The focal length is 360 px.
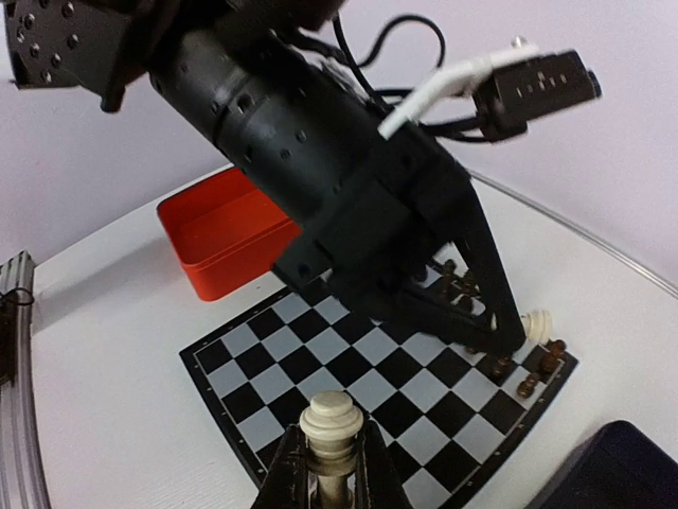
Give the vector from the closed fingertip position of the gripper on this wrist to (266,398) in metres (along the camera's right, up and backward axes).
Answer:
(-0.057, -0.074, -0.208)

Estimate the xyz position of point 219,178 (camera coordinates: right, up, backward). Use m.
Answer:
(-0.172, 0.118, -0.536)

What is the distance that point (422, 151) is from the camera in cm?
9.8

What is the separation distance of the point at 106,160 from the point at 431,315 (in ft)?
2.040

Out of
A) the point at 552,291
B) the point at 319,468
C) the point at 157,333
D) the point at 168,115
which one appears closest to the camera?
the point at 319,468

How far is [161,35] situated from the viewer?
4.85 inches

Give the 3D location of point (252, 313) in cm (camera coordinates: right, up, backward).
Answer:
(-8.3, -6.2, -37.7)

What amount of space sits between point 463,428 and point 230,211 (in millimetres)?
445

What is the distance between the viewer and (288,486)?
0.064 meters

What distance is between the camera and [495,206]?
0.485 m

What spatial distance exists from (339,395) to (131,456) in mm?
312

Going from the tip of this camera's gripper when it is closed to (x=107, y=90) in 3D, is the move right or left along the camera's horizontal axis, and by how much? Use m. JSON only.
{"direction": "left", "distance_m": 0.087}

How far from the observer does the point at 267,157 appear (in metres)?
0.130

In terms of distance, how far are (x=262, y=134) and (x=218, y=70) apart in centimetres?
3.3

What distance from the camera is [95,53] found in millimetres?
103

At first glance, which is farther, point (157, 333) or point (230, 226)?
point (230, 226)

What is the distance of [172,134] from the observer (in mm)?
599

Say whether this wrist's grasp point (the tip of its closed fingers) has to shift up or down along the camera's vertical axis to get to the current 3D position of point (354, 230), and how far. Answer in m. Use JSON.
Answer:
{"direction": "up", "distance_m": 0.059}

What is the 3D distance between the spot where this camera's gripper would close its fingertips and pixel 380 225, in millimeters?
64

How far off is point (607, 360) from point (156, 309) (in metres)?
0.518

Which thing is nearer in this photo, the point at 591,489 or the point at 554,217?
the point at 591,489

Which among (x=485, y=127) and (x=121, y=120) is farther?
(x=121, y=120)

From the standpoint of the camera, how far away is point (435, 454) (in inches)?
9.69

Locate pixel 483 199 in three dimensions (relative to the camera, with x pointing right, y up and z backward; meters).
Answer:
(0.224, 0.081, -0.501)

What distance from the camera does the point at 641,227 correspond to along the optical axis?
1.210ft

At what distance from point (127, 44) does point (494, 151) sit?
55.7 cm

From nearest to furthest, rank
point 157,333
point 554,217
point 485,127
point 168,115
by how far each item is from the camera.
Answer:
point 485,127 → point 157,333 → point 554,217 → point 168,115
